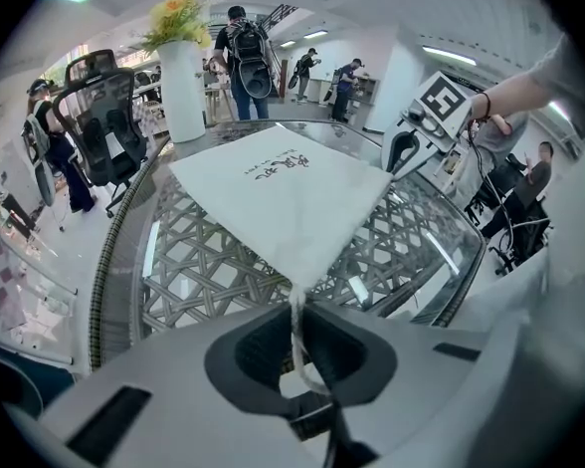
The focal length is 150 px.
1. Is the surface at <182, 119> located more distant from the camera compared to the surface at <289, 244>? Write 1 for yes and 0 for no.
1
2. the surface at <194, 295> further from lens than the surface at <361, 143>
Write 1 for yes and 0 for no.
0
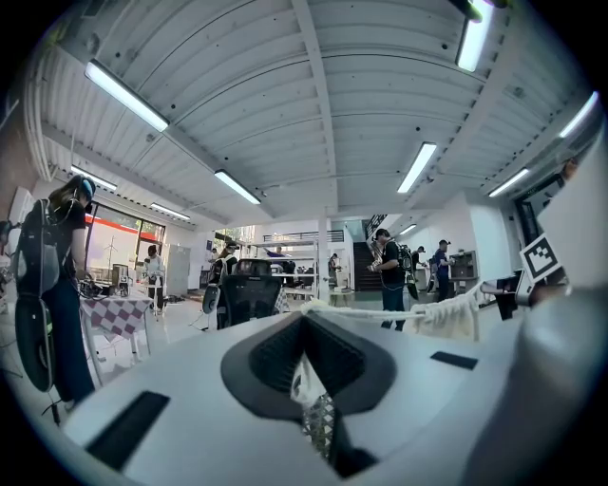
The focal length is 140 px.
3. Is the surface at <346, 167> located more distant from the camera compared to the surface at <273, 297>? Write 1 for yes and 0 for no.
1
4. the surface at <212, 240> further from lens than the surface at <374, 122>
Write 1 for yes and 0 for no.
1
